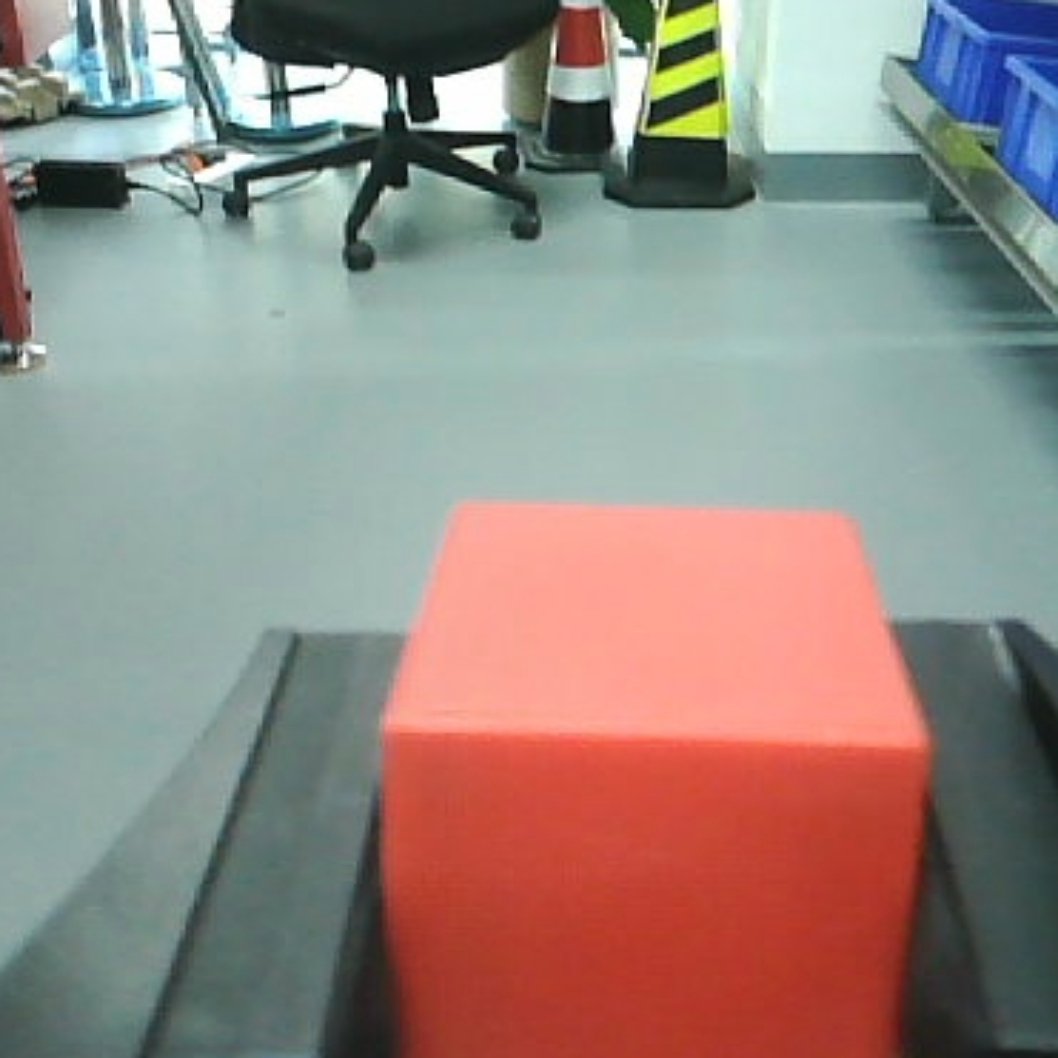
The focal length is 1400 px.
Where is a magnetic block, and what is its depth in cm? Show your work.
Position in the image: (657, 768)
Endpoints: (383, 785), (925, 785)
Apparent size = 925 - 383 = 542 px
True size ≈ 3.3 cm
Depth = focal length × true size / apparent size = 1400 × 3.3 / 542 = 8.5 cm
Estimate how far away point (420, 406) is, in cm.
219.9
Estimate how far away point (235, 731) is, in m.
0.098
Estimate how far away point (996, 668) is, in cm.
10.4
